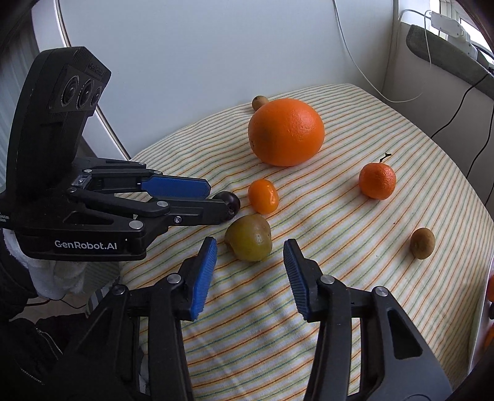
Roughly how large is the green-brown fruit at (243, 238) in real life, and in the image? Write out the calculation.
Actual size ≈ 3.1 cm
Edges: (224, 241), (271, 236)
Size in pixels = √((271 − 224)² + (241 − 236)²) = 47 px
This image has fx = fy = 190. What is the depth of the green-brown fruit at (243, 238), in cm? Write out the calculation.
Distance from the camera = focal length × actual size ÷ size in pixels = 190 × 3.1 ÷ 47 = 12.5 cm
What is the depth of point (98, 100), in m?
0.10
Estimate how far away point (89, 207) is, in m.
0.08
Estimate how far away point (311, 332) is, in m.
0.09
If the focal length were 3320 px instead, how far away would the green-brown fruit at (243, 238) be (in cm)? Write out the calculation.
Distance from the camera = focal length × actual size ÷ size in pixels = 3320 × 3.1 ÷ 47 = 219.0 cm
